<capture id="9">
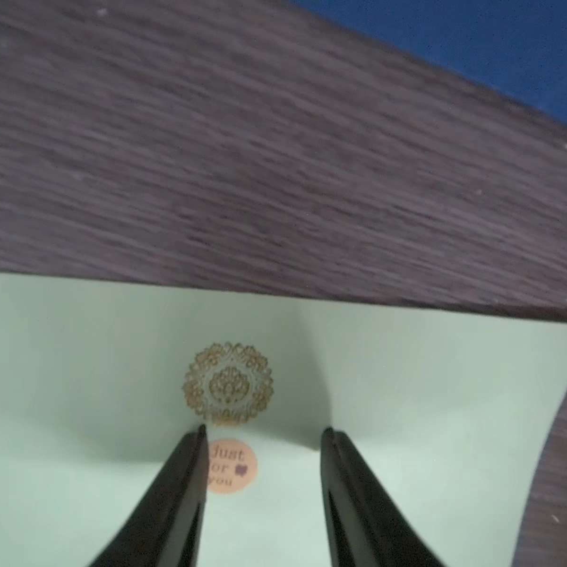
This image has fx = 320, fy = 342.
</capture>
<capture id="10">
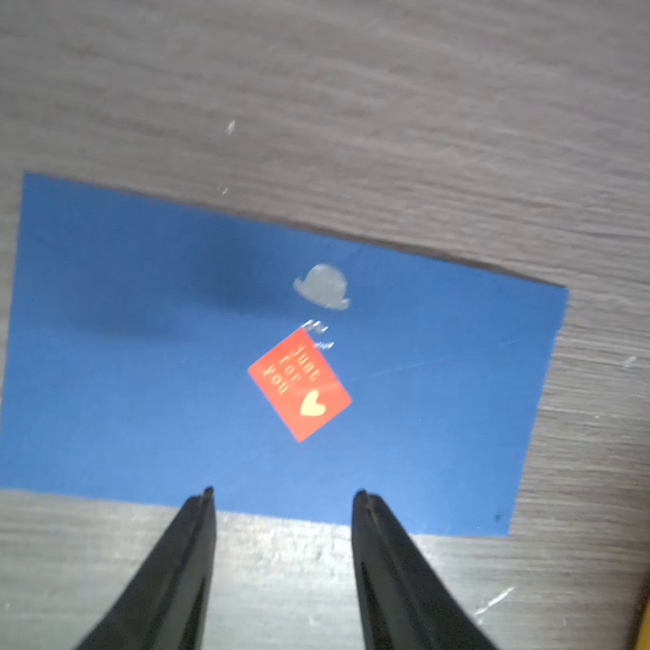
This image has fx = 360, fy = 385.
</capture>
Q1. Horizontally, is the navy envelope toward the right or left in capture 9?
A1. right

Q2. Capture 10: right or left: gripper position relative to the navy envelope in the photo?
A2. right

